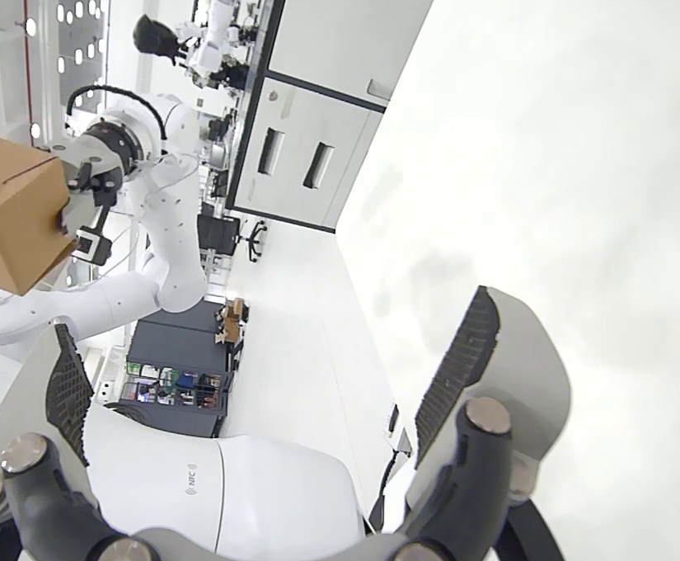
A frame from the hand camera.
Quick one: depth of the spot at pixel (578, 215)? Measure in mm. Number only.
=> 346
Say the depth of the spot at pixel (386, 91). Measure in mm. Number only.
=> 946
Does the camera see the spot at pixel (558, 287) from a shorter distance than the spot at pixel (505, 71)? Answer yes or no.
=> yes
So how far away from us is the spot at pixel (175, 363) in this picture? Measure in mm. Number only.
=> 4439
camera to the spot at pixel (570, 331) distance pls
Measure in mm. Number only.
=> 329
How far from the camera would you say the spot at pixel (628, 30) is? Measure in mm. Number only.
=> 334
Based on this photo, what's the distance between the spot at pixel (175, 363) and the spot at pixel (578, 215)? Measure in mm. Number only.
=> 4758
